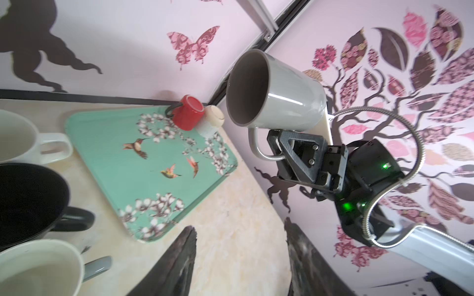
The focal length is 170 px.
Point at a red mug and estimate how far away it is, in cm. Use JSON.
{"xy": [186, 114], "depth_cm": 54.3}
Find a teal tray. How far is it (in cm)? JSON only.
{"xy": [152, 196], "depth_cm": 37.8}
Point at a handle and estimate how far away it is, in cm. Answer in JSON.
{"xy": [78, 219], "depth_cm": 21.5}
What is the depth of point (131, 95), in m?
0.52
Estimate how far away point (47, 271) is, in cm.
18.9
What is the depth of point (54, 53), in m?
0.33
